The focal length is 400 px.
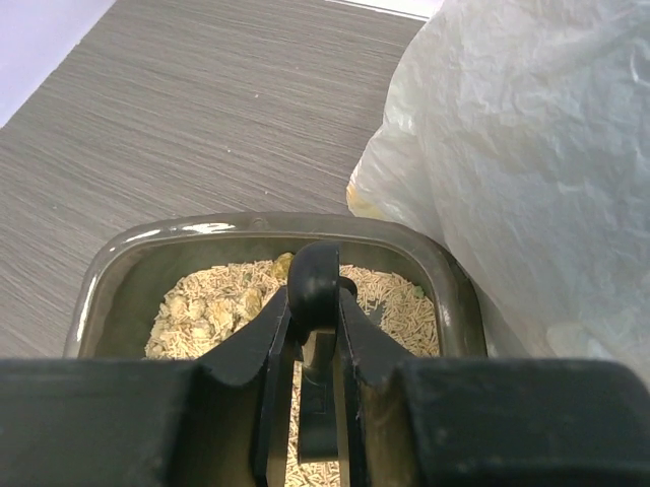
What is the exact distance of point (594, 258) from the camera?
3.82 inches

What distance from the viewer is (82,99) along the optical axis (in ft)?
1.492

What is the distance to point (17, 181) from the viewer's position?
42.1 cm

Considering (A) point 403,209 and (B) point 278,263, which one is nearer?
(A) point 403,209

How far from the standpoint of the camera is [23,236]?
391 mm

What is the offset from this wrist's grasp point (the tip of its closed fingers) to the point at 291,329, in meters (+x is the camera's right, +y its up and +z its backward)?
(-0.005, -0.005, 0.038)

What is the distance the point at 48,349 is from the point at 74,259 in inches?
3.29

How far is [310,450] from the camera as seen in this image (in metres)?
0.181

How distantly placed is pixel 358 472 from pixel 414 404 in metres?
0.046

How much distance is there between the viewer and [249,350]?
8.6 centimetres

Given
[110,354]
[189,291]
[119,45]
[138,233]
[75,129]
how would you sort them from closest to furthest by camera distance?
[138,233] → [110,354] → [189,291] → [75,129] → [119,45]

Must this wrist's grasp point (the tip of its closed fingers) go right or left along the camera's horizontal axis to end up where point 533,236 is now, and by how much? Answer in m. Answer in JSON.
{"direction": "right", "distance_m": 0.065}

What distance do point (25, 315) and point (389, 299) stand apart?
1.065 feet

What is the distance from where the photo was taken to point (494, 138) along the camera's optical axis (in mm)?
123

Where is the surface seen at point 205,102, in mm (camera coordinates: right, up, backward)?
(-122, 156, -426)

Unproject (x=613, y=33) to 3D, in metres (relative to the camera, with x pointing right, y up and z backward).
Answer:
(0.062, 0.045, -0.083)

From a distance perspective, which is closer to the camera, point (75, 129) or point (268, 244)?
point (268, 244)

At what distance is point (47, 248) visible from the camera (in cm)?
38.3

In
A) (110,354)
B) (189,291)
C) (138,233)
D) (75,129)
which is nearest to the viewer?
(138,233)

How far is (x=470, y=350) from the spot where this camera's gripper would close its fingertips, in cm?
9.4

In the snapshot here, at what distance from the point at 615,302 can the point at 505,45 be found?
0.250ft

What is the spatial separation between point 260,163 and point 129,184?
13.6 centimetres

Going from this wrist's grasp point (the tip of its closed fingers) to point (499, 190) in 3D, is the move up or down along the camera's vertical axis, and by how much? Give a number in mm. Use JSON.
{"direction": "up", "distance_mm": 36}

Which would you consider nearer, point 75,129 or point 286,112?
point 286,112

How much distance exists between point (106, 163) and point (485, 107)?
1.318 ft

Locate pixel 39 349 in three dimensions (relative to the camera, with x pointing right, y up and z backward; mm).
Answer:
(-243, -88, -342)

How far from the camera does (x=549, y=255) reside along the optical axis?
0.362 ft
